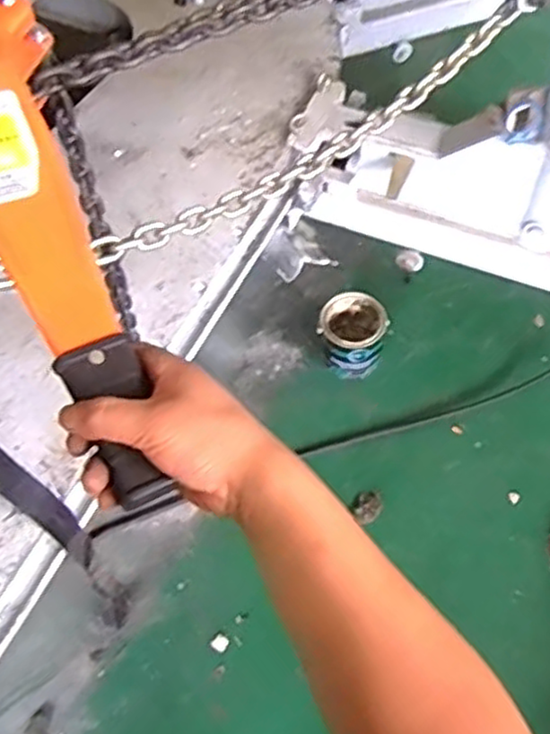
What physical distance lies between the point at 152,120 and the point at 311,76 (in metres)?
0.38

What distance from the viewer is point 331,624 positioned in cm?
41.1

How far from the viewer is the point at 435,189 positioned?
1.47 meters

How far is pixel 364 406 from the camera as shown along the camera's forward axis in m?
1.74

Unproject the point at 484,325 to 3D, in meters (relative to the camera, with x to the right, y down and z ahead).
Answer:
(0.559, -0.112, 1.855)

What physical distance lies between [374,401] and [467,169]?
0.61m

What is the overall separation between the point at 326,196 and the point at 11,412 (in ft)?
2.57

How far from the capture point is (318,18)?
1713mm

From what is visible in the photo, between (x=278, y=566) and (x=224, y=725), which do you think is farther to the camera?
(x=224, y=725)

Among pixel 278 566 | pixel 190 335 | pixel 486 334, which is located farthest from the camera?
pixel 486 334

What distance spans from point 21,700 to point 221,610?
0.40 metres

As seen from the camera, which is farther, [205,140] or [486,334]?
[486,334]

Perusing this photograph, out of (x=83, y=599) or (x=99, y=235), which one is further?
(x=83, y=599)

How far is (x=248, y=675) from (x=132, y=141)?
111.6 cm

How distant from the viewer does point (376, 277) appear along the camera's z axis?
6.420 ft

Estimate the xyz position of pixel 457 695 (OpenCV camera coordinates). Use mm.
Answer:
(96, 171, 373)

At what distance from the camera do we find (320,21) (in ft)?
5.66

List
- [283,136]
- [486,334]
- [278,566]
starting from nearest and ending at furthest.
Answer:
1. [278,566]
2. [283,136]
3. [486,334]

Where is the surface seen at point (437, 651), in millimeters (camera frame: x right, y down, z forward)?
(88, 153, 387)

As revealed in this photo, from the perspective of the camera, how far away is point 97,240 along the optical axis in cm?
87.4

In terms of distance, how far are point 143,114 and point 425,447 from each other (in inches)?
38.86

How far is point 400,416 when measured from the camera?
1718 millimetres

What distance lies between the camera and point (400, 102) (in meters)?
0.98
